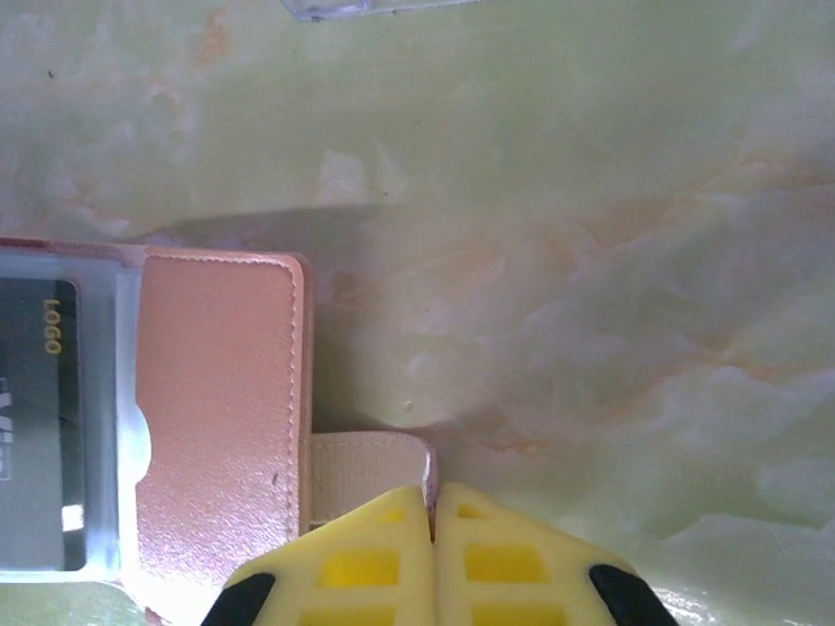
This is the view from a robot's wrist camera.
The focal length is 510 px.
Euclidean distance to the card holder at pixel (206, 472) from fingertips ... 5.5 centimetres
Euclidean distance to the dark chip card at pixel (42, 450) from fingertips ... 11.1 centimetres
